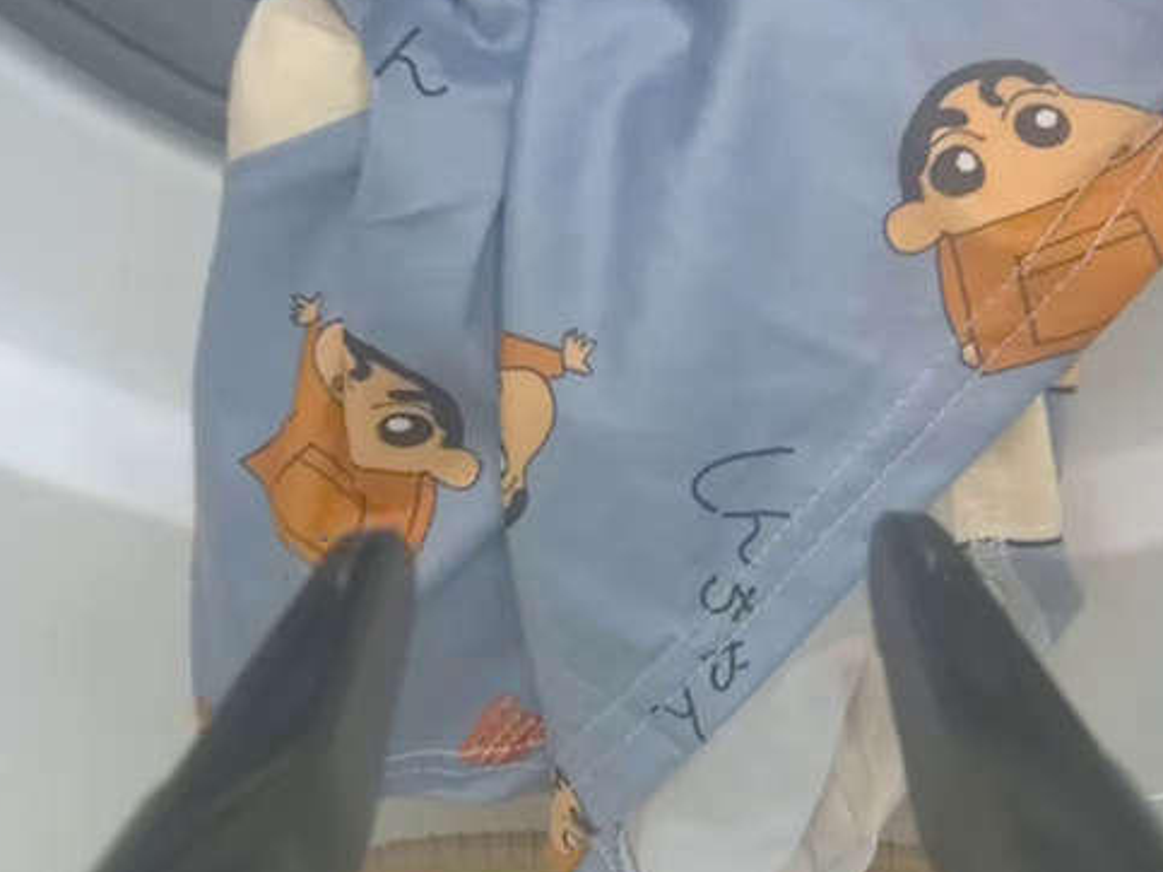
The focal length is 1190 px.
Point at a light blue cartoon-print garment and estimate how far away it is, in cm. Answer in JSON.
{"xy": [742, 136], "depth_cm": 17.9}
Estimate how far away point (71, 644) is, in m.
0.281
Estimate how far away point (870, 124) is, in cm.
17.7
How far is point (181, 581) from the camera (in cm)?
26.4
